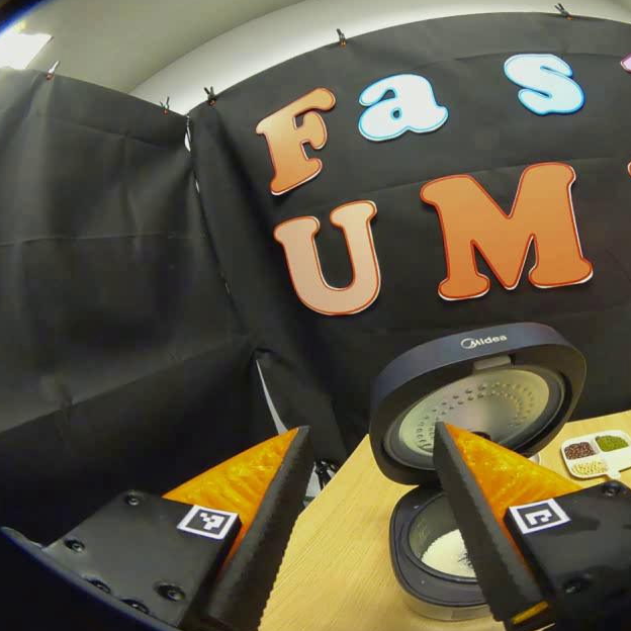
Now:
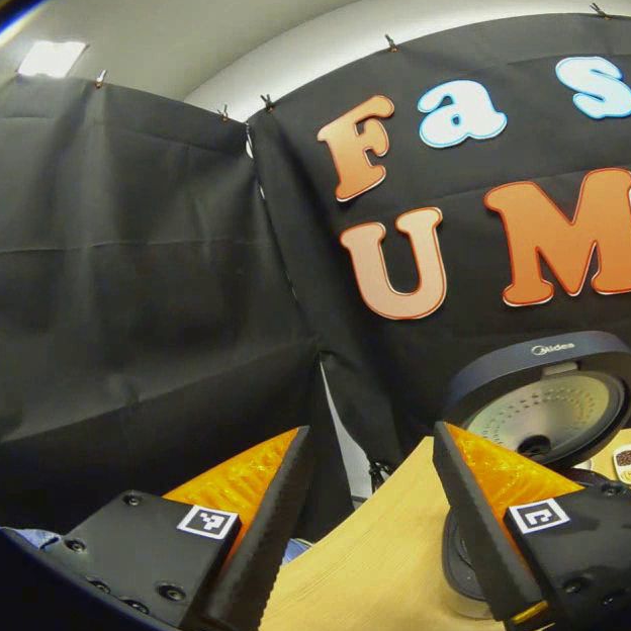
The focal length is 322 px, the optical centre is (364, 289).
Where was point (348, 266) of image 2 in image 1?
[281, 261]
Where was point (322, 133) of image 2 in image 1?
[260, 126]
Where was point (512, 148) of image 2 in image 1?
[451, 141]
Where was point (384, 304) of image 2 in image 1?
[318, 300]
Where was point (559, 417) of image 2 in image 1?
[498, 412]
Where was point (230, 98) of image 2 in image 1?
[173, 91]
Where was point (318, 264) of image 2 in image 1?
[251, 259]
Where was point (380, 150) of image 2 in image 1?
[318, 142]
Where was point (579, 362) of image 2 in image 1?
[513, 355]
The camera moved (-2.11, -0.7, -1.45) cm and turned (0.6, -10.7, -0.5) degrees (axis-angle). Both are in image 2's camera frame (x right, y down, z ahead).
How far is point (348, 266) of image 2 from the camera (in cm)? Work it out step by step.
Match in image 1: (281, 261)
Lens distortion: small
Corrected for the turn = (281, 261) rotated by (-0.6, 10.7, 0.5) degrees = (343, 265)
Disparity in x = 343 - 348 = -5 px, too small to triangulate
Depth ≈ 103.6 cm
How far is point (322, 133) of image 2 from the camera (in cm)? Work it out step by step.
Match in image 1: (260, 126)
Lens distortion: too large to triangulate
Depth ≈ 96.2 cm
